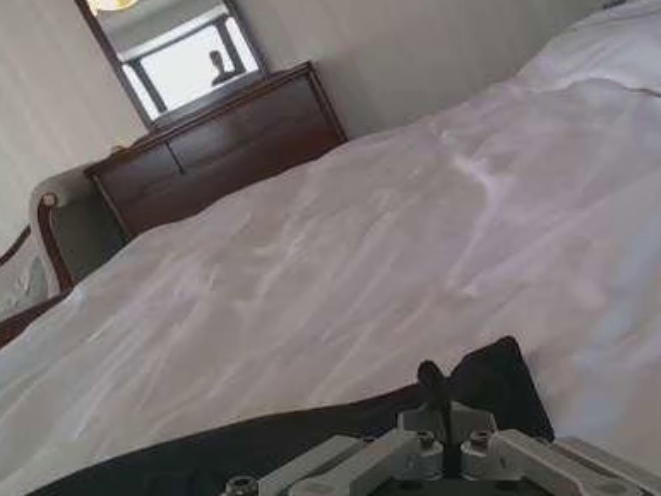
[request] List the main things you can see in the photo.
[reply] bed, black cloth, dresser, mirror, gripper
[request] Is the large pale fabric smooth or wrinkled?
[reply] The pale fabric is wrinkled.
[request] What is the distance between the camera and the cloth @ (492, 372)? (Unit: m)
[reply] Close to 0.358 m.
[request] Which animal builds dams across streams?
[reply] the beaver
[request] Estimate depth: pixel (206, 336). (Unit: m)
[reply] Around 0.698 m.
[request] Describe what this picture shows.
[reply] A gripper is over a bed with white bedding and a black piece of fabric on it, with a dark wooden dresser and a mirror in the background.
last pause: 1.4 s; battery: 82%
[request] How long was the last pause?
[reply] 1.4 s
[request] Between pixel (53, 469) and the cloth @ (492, 372), what's the distance? (Unit: m)
[reply] About 0.385 m, straight-line.
